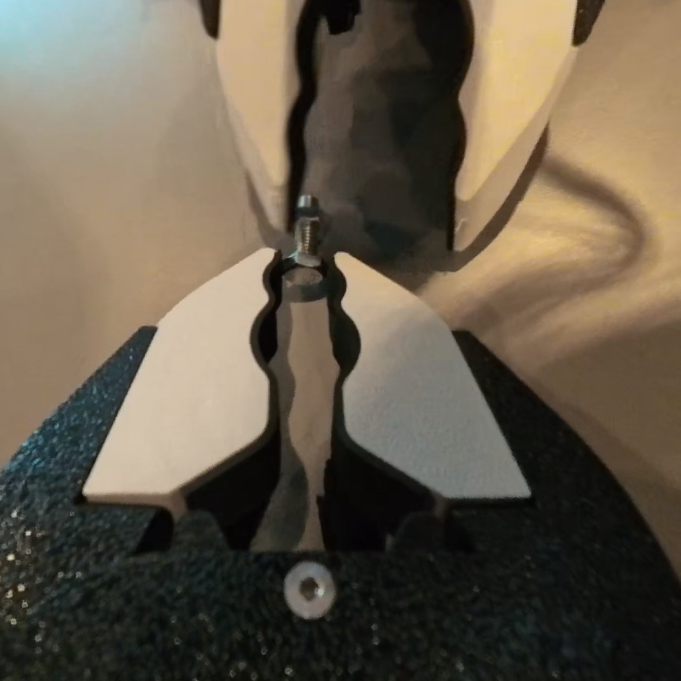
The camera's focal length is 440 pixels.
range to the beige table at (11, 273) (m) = 0.190
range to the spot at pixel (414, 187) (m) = 0.148
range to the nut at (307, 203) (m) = 0.141
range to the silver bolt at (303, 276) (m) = 0.137
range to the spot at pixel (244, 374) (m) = 0.083
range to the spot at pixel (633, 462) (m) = 0.121
